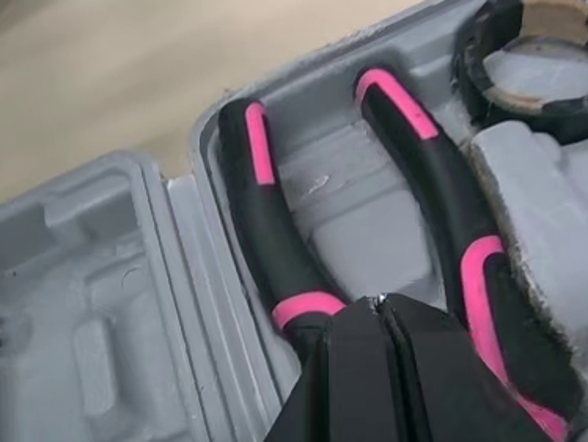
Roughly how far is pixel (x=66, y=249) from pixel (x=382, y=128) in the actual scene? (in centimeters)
9.4
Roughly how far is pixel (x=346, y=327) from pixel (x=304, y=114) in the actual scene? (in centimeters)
10.4
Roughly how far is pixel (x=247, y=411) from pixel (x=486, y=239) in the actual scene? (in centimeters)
6.1
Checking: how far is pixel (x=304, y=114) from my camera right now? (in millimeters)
175
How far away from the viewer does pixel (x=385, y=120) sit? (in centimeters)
15.7
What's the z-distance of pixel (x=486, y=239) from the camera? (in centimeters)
12.8
